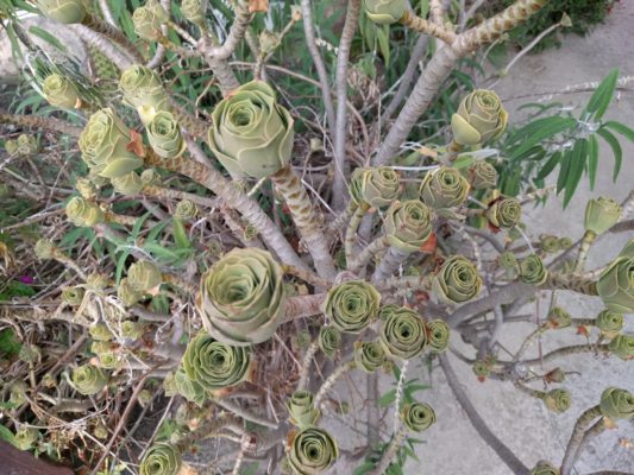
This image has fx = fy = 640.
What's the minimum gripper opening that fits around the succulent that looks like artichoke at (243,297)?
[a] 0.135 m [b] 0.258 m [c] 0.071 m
[c]
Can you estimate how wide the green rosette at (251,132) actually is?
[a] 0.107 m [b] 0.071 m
[b]
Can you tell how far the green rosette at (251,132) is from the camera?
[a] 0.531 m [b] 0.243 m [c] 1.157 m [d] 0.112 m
[a]
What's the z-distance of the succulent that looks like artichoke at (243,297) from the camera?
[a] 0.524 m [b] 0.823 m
[a]
